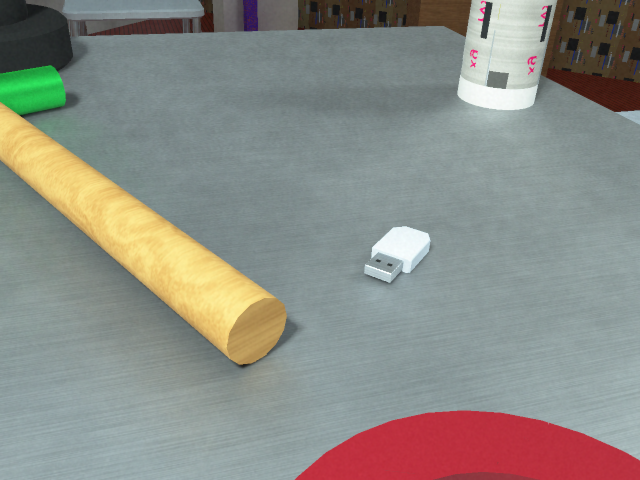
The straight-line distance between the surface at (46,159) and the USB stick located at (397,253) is 165 mm.
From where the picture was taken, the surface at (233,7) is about 3148 mm away.
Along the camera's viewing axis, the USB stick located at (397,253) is 255 mm out.
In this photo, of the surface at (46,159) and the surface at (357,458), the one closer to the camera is the surface at (357,458).
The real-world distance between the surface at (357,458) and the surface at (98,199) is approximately 160 mm.
